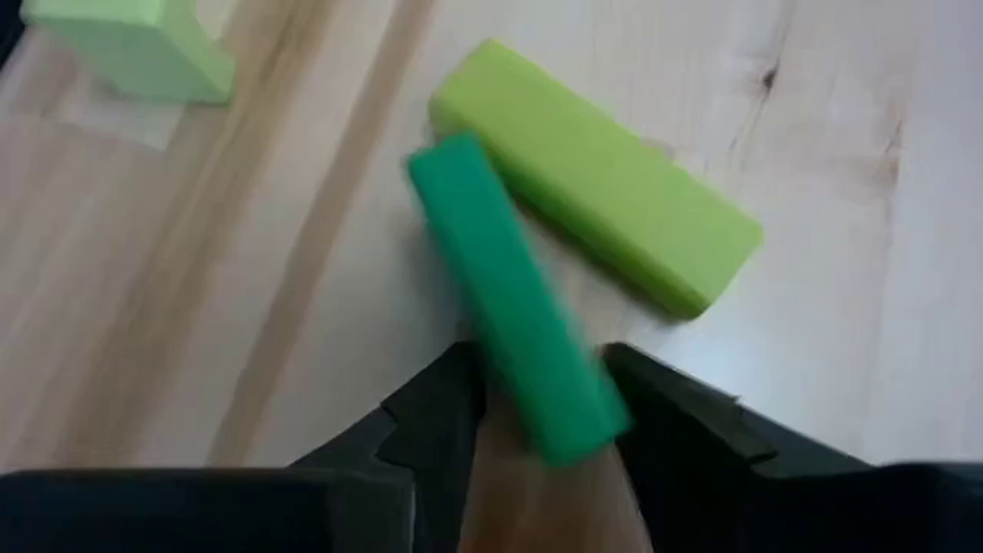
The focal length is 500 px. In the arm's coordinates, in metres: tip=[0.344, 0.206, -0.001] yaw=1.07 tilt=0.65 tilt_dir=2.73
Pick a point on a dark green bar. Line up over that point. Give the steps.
Dark green bar: pixel (515, 321)
Spot straight below the gripper: (547, 364)
Error right in the image: about -0.006 m
Error up in the image: about 0.005 m
Image right, in the arm's axes = (cos(yaw), sin(yaw)) = (cos(1.07), sin(1.07)) = (0.480, 0.877)
Image up, in the arm's axes = (-sin(yaw), cos(yaw)) = (-0.877, 0.480)
Move = error right * image right + error up * image up = -0.006 * (0.480, 0.877) + 0.005 * (-0.877, 0.480) = (-0.007, -0.003) m
New position = tip + move = (0.344, 0.206) + (-0.007, -0.003) = (0.337, 0.203) m
Length of the move = sqrt((-0.007)^2 + (-0.003)^2) = 0.008 m
Lined up before the move (within 0.02 m)? 0.008 < 0.02, so yes
